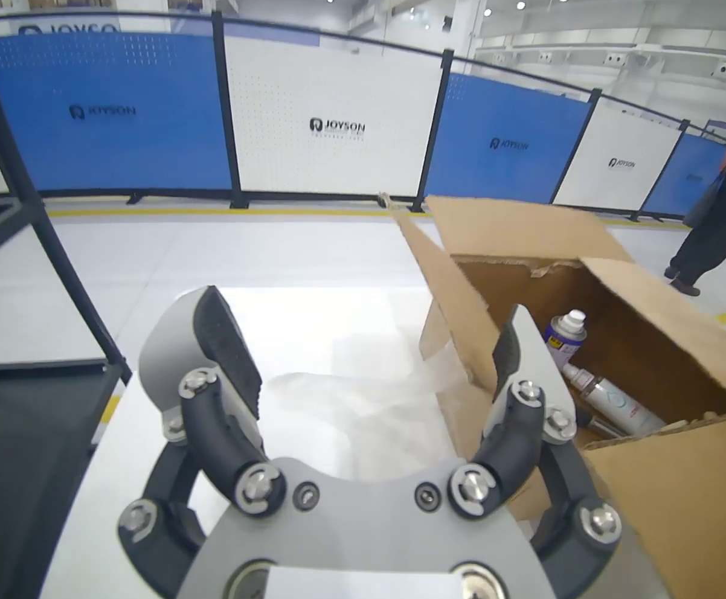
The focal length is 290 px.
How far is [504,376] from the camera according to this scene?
100 millimetres

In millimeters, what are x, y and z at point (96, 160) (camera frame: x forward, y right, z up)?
(1801, -1773, 917)

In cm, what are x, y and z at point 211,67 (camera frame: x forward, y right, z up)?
(166.3, -92.9, 141.9)

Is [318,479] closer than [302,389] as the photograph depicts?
Yes

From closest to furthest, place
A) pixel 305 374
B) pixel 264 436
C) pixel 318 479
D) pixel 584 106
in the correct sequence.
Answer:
pixel 318 479
pixel 264 436
pixel 305 374
pixel 584 106

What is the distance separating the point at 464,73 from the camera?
2.08 metres

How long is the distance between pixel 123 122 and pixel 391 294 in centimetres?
224.6

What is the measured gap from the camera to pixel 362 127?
2.13 m

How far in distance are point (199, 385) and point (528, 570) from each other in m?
0.08

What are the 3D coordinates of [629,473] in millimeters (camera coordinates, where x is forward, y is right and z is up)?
(150, 151, -99)

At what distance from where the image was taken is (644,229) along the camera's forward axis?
3057mm

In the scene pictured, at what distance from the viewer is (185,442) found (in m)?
0.08

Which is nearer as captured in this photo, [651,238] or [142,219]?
[142,219]

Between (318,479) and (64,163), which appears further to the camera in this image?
(64,163)

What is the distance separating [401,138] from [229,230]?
1.50 meters

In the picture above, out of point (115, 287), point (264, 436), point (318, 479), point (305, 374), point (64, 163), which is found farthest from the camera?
point (64, 163)

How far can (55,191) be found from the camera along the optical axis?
72.45 inches

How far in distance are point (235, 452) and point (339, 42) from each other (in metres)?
2.53

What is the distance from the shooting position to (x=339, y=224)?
222.4 centimetres

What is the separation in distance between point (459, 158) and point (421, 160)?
14.07 inches

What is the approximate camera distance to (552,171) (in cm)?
279.2

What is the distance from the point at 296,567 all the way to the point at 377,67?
250.3 centimetres

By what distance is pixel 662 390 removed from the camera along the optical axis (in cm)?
35.1
